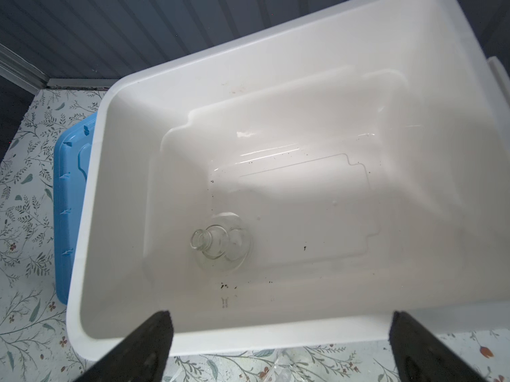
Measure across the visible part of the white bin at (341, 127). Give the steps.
Real size ≈ 23.9 cm
Opposite edges: (301, 18), (327, 342)
Size in the image = √((327 − 301)² + (342 − 18)²) = 325 px
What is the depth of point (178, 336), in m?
0.148
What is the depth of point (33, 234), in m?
0.436
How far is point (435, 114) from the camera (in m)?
0.201
